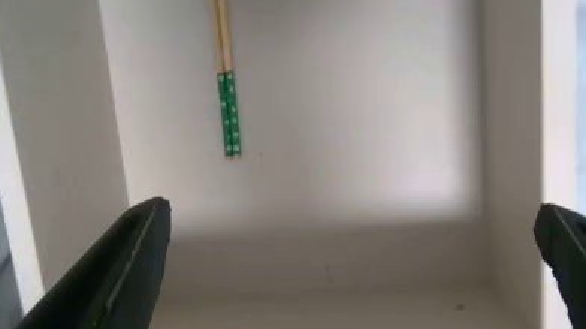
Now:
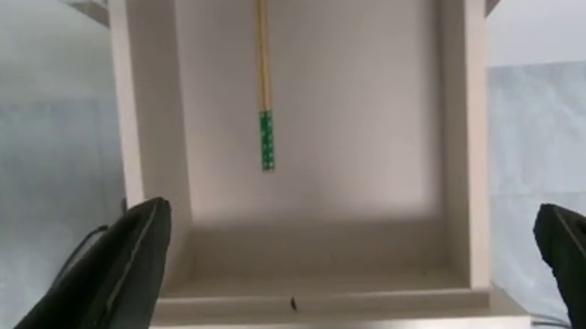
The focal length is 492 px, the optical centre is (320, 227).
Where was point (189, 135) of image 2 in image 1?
[120, 109]
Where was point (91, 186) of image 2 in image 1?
hidden
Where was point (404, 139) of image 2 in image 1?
[426, 106]
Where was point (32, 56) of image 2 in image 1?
out of view
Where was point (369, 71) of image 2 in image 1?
[375, 7]
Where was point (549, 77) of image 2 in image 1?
out of view
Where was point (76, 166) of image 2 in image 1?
hidden
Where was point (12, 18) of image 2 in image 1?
out of view
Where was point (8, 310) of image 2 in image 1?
out of view
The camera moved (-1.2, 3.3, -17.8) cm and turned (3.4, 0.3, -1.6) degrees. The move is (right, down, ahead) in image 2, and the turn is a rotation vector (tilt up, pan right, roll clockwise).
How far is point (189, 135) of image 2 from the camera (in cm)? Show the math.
Same point in image 1: (120, 109)
Lens distortion: small
With the camera's turn undone = (120, 109) rotated by (-3.4, -0.3, 1.6) degrees = (122, 134)
Disparity in x = 122 - 189 = -67 px
Pixels from centre = 122 - 320 = -198 px
Depth = (focal length * move right - pixels from centre * move ahead) / disparity = (492 * (-1.2) - (-198) * (-17.8)) / (-67) = (-590.4 - 3524.4) / (-67) = -4114.8 / (-67) = 61.4 cm
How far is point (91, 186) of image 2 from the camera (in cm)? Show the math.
Same point in image 1: hidden, so can't triangulate
Depth by eye ≈ 102.4 cm
